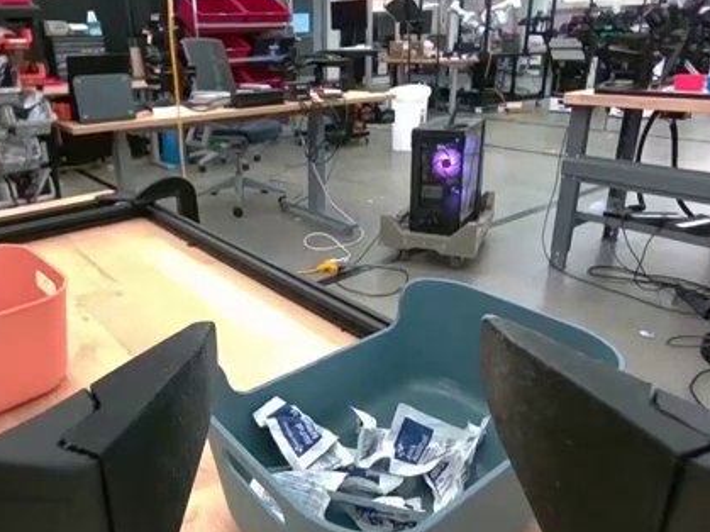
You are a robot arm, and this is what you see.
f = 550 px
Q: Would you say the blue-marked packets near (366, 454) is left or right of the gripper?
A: Pretty sure it's right.
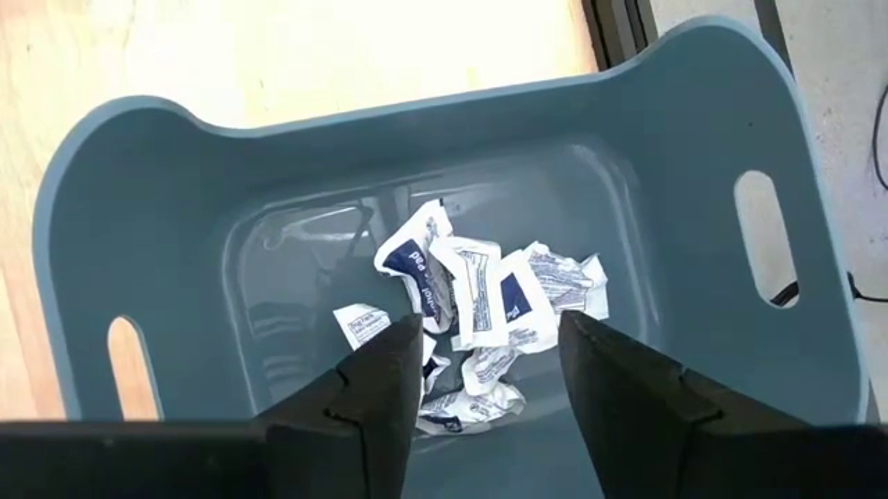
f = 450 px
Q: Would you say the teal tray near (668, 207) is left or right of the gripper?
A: Pretty sure it's right.
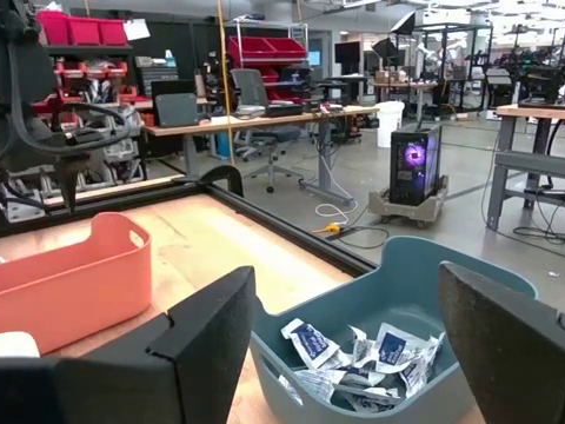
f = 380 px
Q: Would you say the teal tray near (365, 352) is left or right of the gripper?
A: Pretty sure it's right.
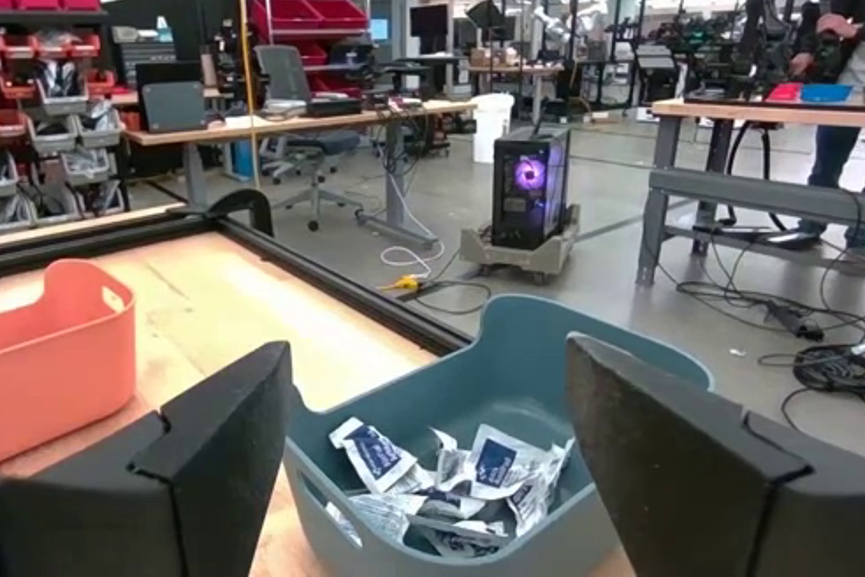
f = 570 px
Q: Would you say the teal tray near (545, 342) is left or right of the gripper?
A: Pretty sure it's right.
